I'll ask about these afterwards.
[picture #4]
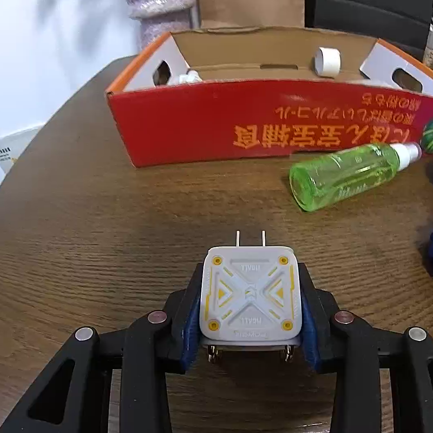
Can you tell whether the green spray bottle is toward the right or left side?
Right
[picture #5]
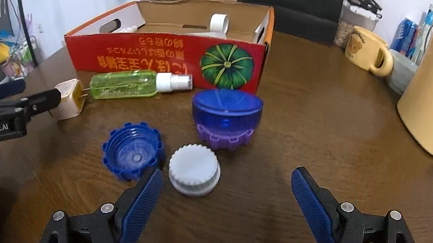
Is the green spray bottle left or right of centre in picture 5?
Left
